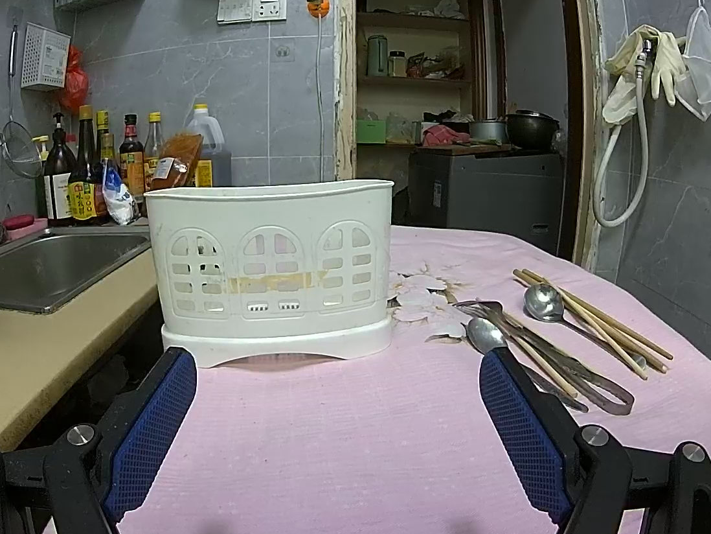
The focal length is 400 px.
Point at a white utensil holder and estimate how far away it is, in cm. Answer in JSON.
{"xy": [270, 261], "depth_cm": 27.0}
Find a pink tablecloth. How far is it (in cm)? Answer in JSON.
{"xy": [332, 455], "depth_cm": 19.0}
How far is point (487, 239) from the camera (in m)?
0.648
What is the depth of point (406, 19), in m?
1.986
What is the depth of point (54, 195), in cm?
73.4
